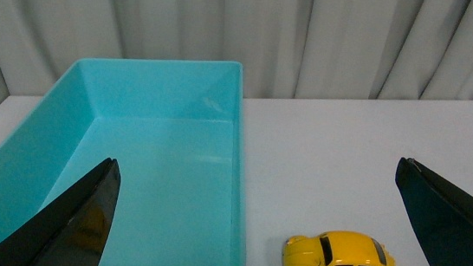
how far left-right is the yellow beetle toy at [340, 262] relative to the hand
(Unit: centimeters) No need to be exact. 10 cm right
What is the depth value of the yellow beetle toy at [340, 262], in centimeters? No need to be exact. 30 cm
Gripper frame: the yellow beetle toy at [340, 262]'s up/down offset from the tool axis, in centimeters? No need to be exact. 22 cm down
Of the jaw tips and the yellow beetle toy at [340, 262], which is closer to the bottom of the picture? the yellow beetle toy at [340, 262]
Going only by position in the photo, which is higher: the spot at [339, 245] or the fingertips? the fingertips
